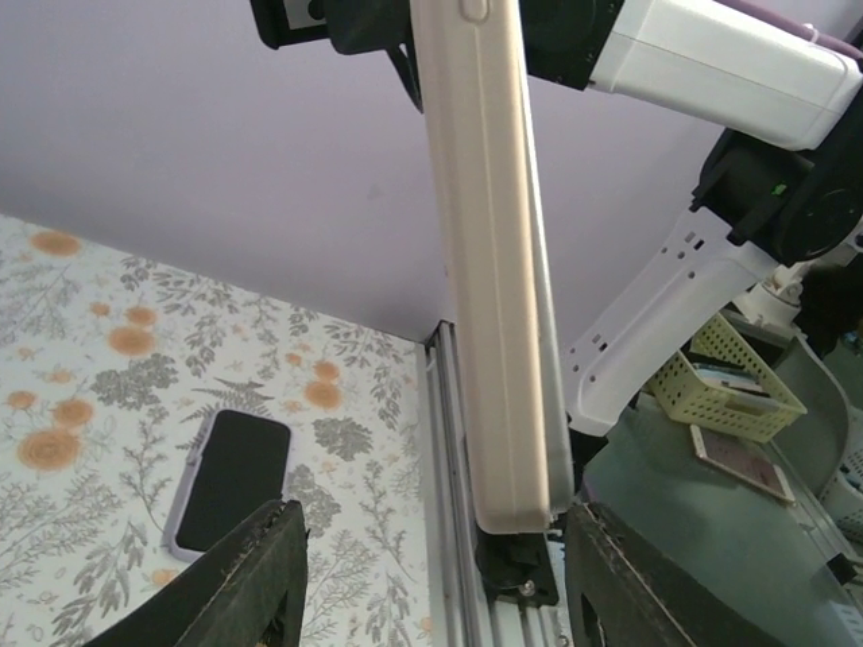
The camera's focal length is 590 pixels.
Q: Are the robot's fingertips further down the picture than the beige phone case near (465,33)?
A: yes
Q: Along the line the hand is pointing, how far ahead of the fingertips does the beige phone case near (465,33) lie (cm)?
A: 1.7
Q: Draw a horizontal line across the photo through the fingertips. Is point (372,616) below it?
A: yes
